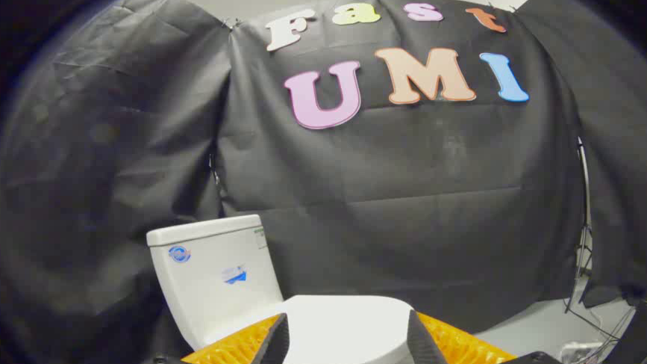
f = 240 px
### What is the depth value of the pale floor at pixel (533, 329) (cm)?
It's roughly 52.5cm from the lens.

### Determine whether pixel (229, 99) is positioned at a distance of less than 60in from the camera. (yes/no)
Yes.

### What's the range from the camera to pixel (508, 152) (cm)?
Around 69.0cm.

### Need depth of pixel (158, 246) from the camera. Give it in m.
Close to 0.442m.

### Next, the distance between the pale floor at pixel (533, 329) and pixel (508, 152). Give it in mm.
Approximately 847mm.

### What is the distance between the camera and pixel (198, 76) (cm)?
It's 88.4cm away.

